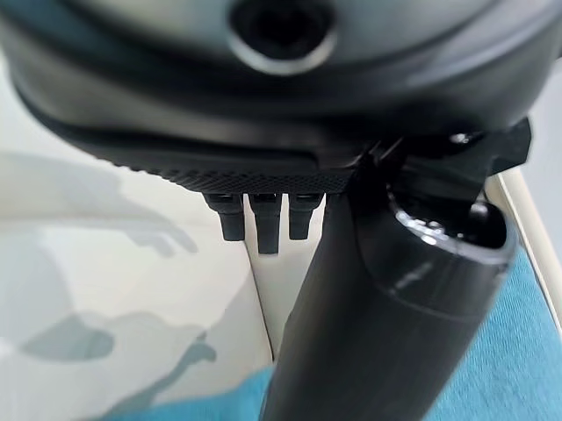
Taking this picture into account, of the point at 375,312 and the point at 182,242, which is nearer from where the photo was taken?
the point at 375,312

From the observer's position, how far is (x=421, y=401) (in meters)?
0.073

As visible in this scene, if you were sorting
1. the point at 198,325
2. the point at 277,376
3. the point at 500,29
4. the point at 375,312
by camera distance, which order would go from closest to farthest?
the point at 500,29 → the point at 375,312 → the point at 277,376 → the point at 198,325

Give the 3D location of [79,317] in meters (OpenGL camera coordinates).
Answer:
(-0.158, -0.071, -0.196)

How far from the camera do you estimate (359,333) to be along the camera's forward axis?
6.9 centimetres

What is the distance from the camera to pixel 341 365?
75 millimetres

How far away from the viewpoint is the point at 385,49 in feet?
0.150

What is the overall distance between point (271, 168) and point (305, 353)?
2.33 inches

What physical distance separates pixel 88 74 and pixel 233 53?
2.6 centimetres

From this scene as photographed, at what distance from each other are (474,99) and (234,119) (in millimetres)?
46

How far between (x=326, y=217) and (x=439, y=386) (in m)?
0.055

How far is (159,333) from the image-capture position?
24.0 cm

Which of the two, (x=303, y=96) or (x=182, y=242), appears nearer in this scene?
(x=303, y=96)

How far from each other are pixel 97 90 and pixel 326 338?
0.257ft

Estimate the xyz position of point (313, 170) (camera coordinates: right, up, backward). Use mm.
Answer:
(5, 14, -72)

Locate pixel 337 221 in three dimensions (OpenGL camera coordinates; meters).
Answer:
(0.012, 0.000, -0.071)

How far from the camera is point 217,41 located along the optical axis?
43 millimetres

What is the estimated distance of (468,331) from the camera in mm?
63

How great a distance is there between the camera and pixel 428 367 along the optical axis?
2.57 inches

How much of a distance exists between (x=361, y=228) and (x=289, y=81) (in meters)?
0.035

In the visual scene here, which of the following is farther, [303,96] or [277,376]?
[277,376]

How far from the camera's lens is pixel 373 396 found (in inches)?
2.86

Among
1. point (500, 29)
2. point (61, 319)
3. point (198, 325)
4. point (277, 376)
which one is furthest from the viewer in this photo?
point (198, 325)
